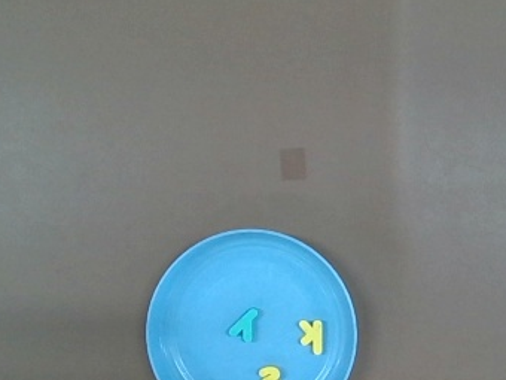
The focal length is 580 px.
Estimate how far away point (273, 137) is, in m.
0.555
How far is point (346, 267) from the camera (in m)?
0.561
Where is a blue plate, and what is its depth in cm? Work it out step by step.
Location: (191, 371)
Edges: (146, 334), (357, 334)
Apparent size = 357 − 146 = 211 px
Real size ≈ 20.0 cm
Depth = focal length × real size ÷ apparent size = 580 × 20.0 ÷ 211 = 55.0 cm
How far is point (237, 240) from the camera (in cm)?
54.9
